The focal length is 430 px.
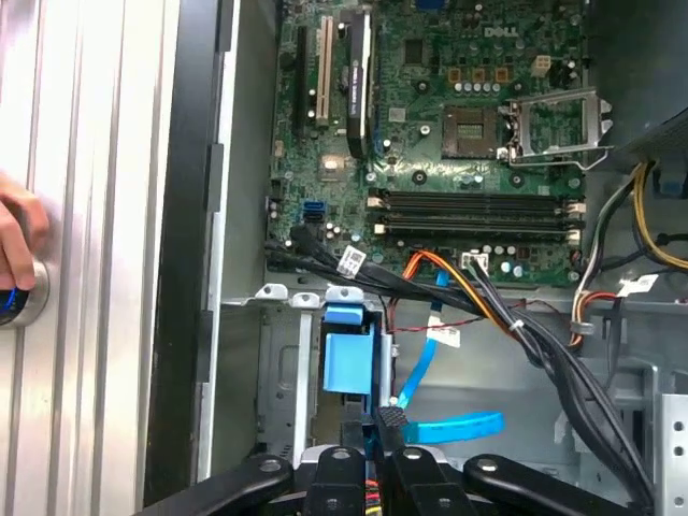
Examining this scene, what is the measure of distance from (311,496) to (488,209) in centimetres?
27.9

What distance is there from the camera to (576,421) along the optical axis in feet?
0.728

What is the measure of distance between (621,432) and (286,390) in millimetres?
231

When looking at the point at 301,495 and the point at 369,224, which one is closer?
the point at 301,495

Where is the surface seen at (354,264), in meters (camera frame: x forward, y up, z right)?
(0.267, -0.001, 0.008)

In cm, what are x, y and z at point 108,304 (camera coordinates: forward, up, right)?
(37.8, -3.7, -20.8)

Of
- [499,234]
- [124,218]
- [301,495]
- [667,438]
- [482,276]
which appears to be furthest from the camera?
[124,218]

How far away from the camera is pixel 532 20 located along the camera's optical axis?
1.109 ft

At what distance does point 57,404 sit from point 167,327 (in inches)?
11.01

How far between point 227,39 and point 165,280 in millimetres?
114

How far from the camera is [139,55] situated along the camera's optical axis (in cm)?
39.1

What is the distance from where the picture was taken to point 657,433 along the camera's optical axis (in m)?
0.180

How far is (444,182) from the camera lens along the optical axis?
33.6 centimetres

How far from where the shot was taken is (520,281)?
32.9 cm

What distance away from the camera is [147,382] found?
36.9cm

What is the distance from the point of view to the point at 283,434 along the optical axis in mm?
346

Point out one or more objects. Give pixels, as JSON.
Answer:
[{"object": "blue SATA cable", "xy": [457, 426]}]

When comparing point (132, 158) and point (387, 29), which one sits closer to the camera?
point (387, 29)
